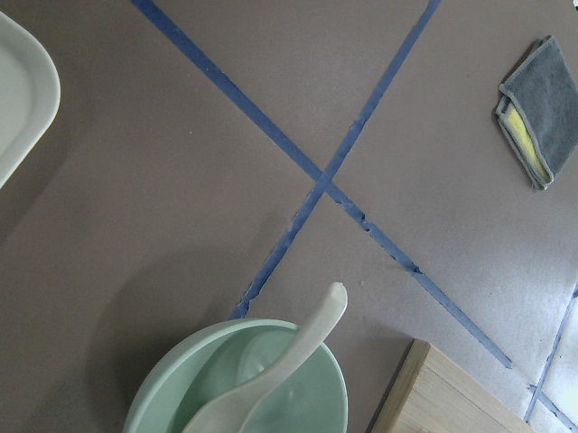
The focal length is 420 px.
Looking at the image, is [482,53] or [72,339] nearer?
[72,339]

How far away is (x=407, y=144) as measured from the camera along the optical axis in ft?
1.187

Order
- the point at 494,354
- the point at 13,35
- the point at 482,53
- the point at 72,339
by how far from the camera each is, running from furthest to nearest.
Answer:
the point at 494,354 > the point at 482,53 > the point at 72,339 > the point at 13,35

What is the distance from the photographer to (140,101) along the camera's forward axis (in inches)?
9.66

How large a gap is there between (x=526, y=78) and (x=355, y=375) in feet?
1.138

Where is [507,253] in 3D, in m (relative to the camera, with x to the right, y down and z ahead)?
(0.232, 0.036, 0.447)

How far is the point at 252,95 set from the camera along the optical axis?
283 mm

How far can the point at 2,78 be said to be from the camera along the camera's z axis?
20.8cm

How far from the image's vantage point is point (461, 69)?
39.5cm

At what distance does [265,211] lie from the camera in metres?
0.292

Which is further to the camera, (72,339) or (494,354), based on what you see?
(494,354)

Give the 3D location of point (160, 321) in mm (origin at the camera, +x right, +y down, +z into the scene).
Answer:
(-79, 63, 257)

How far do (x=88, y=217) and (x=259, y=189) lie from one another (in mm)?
108

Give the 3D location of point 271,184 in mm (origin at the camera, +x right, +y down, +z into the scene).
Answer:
(-13, -24, 293)

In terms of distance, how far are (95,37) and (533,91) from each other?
0.418 metres

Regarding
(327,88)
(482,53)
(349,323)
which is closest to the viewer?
(327,88)

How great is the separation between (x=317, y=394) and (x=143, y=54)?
235 millimetres

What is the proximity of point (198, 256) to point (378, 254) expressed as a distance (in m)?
0.156

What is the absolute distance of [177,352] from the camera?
0.221m

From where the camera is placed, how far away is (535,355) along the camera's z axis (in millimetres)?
485

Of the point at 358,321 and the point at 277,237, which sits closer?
the point at 277,237

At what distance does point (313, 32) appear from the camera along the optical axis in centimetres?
30.6

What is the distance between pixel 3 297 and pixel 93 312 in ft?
0.146
